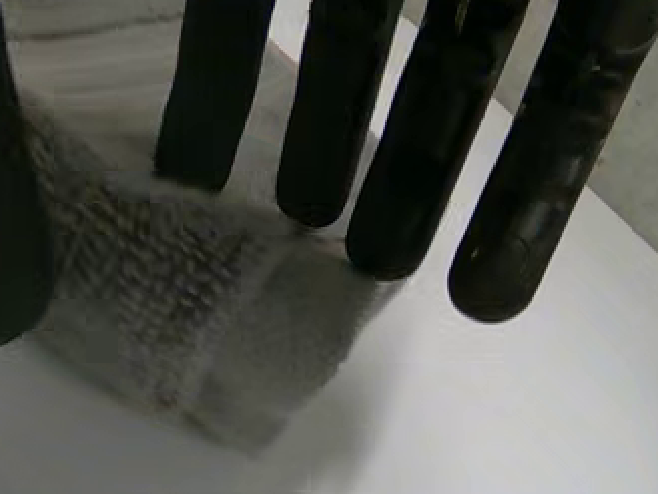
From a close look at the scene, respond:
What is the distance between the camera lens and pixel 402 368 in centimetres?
22.5

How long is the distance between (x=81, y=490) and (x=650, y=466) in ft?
0.769

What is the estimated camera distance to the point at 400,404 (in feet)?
0.688

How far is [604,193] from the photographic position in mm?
605

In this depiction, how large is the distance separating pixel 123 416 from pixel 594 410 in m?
0.208

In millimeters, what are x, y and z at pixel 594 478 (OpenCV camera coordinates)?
(84, 74, 255)

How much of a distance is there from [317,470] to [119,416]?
0.160 feet

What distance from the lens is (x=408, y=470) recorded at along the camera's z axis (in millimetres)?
192

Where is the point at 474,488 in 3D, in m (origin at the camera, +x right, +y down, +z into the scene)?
(0.038, 0.063, 0.205)

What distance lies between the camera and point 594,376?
322mm

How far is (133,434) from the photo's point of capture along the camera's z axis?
5.54 inches

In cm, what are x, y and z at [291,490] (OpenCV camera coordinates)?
(-0.8, 5.0, 15.9)

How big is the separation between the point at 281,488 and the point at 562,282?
0.850 ft

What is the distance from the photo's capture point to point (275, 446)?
0.542ft

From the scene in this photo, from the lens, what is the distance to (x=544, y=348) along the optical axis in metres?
0.307

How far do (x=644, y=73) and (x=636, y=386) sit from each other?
0.301 meters

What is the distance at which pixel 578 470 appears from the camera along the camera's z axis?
0.828 feet

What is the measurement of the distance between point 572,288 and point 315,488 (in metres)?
0.254
